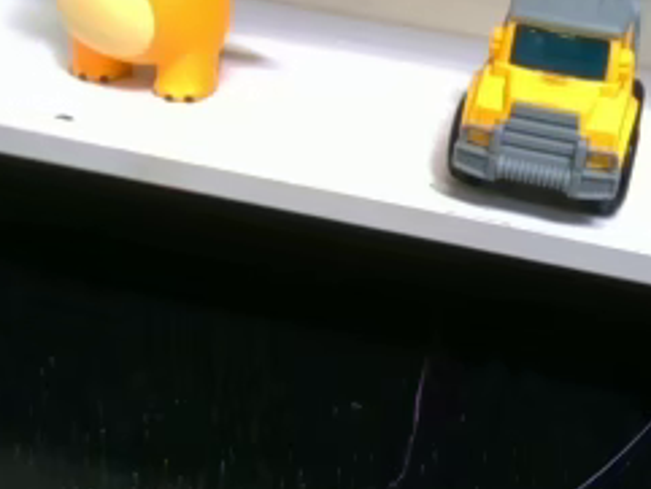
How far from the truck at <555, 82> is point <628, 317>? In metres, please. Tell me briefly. Somewhere around 0.177 m.
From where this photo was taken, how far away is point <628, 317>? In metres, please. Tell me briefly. The depth is 0.417 m.
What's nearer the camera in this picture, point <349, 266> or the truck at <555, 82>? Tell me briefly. The truck at <555, 82>, it seems.
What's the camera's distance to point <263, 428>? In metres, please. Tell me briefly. 0.342 m.
